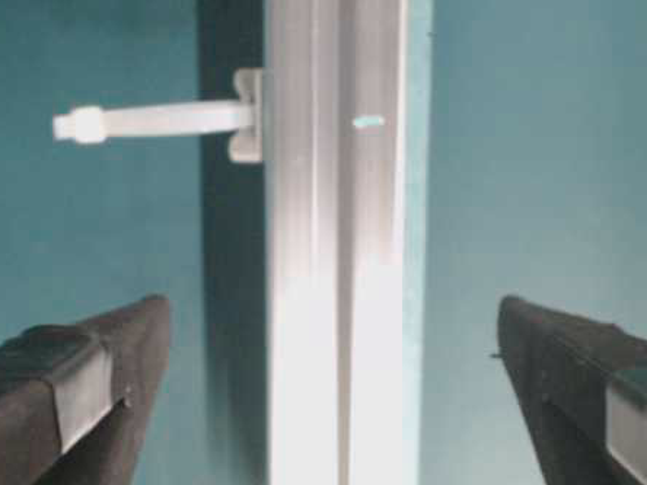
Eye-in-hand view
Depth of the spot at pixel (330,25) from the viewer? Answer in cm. Its depth is about 20.3 centimeters.
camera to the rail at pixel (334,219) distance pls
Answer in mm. 212 millimeters, roughly.
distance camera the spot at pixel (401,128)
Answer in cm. I'd say 20.6 centimeters.
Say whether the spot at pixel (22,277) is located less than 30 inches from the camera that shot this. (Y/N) Y
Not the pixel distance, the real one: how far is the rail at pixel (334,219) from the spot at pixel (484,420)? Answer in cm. Approximately 10.3 centimeters.
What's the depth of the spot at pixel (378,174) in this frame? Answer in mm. Depth: 208 millimeters.
